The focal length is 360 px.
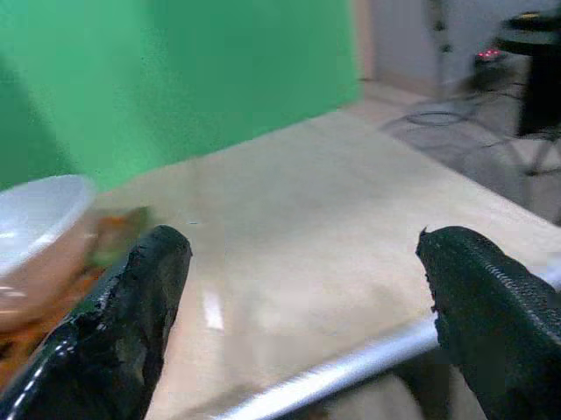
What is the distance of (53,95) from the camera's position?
383 mm

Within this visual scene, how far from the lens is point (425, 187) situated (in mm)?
297

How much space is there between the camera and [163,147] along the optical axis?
439 millimetres

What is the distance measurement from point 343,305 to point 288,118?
0.30 m

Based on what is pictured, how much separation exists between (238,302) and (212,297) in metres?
0.02

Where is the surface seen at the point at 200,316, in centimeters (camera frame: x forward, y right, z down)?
(23.9, -5.3, 7.4)

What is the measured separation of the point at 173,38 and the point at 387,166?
0.26m

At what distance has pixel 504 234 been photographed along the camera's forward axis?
0.776ft

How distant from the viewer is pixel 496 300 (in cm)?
6.7

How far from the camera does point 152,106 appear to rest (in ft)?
1.35

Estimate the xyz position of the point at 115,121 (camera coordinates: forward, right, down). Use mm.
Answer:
(410, -190, -99)

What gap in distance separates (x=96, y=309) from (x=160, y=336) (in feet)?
0.07

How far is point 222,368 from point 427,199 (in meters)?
0.20

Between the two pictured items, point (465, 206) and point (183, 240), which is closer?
point (183, 240)

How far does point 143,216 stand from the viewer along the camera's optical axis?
34.7 cm

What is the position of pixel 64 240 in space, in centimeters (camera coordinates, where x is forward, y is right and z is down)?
(23.5, -14.2, 2.2)

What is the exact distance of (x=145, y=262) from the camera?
0.249 feet

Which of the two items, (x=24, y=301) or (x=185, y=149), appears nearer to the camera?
(x=24, y=301)

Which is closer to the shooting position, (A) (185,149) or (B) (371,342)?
(B) (371,342)

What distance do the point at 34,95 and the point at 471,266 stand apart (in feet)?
1.47

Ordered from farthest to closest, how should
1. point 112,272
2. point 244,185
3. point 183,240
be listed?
point 244,185 > point 183,240 > point 112,272

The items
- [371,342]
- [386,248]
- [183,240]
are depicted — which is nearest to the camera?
[183,240]

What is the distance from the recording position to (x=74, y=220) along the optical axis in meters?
0.25
